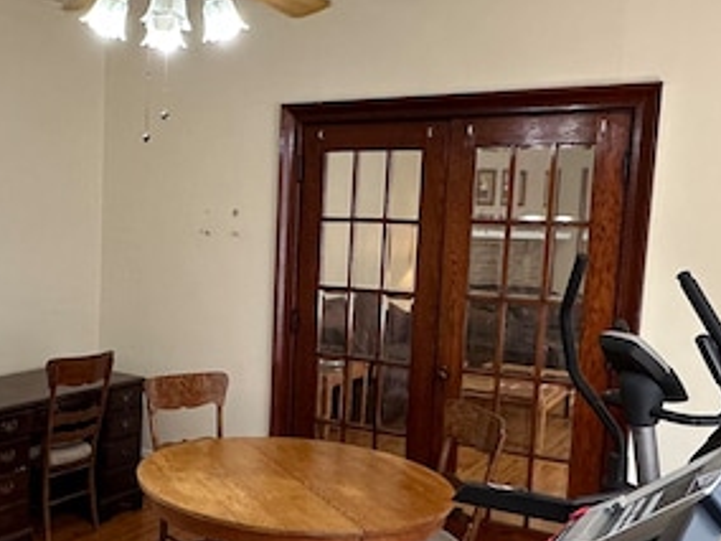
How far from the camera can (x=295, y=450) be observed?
318 cm

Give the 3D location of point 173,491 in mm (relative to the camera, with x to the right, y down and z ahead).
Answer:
(-581, 688, 2582)

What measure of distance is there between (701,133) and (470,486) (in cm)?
205

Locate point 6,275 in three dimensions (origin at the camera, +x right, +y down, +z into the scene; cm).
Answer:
(-180, 2, 411)

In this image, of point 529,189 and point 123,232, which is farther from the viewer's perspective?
point 123,232

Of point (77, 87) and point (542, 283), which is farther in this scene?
point (77, 87)

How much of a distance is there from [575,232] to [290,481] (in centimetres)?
165

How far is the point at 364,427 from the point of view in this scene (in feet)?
13.6

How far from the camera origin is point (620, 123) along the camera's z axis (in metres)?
3.66

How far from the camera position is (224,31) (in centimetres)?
231

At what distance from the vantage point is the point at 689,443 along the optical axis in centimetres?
360

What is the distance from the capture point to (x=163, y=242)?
4512 millimetres

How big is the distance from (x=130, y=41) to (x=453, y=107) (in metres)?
1.85

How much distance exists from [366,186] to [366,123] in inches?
11.4

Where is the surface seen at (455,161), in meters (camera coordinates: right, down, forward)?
(0.38, -0.47, 3.91)

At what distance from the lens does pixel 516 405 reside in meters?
3.87

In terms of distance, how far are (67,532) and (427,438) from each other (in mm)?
1782

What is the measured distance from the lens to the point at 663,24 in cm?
359

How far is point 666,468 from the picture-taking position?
3629 mm

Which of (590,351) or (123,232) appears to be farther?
(123,232)

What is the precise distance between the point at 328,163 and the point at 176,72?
39.7 inches
